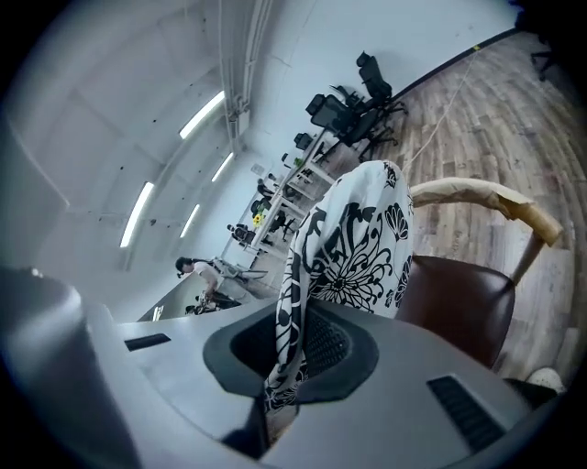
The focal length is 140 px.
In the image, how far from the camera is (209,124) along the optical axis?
9.398 feet

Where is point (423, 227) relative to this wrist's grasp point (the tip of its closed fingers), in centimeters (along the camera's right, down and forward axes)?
(87.1, -6.5, 64.0)

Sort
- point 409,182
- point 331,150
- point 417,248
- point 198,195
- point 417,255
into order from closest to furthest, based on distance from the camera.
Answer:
point 417,255 < point 417,248 < point 409,182 < point 331,150 < point 198,195

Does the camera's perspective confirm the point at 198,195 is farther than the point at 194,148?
Yes

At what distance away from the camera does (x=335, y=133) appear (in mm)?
1718

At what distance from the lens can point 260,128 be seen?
13.705ft

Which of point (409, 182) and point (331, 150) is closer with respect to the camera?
point (409, 182)

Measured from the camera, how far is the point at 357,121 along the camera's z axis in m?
1.566

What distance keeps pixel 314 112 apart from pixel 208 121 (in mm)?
3076

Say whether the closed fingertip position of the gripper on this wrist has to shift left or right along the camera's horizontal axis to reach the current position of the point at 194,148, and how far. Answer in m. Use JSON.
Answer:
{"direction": "left", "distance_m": 2.914}

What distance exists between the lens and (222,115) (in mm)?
3006

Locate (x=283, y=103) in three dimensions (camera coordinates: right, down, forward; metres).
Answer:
(-0.302, -3.306, 2.926)

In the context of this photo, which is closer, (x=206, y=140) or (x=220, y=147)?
(x=206, y=140)

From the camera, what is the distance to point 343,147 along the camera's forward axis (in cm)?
297.2

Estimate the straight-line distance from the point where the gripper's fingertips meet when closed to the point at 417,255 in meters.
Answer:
0.499

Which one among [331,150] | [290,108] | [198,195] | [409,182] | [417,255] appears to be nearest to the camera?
[417,255]

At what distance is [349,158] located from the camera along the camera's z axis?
240.0 cm

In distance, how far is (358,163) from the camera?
6.648 feet

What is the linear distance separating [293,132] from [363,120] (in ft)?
9.822

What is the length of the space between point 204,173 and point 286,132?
328.4 cm

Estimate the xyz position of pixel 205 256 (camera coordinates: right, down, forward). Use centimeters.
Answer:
(-383.2, 118.4, 532.3)

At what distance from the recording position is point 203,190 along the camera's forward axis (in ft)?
15.934

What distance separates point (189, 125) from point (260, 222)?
225.9 cm

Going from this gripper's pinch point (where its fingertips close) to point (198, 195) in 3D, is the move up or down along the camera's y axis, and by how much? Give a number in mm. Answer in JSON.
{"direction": "up", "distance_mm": 1381}

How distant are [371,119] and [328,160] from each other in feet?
8.139

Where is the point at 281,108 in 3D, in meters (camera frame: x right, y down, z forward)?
(-0.389, -3.315, 3.099)

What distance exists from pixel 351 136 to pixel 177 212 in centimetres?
557.0
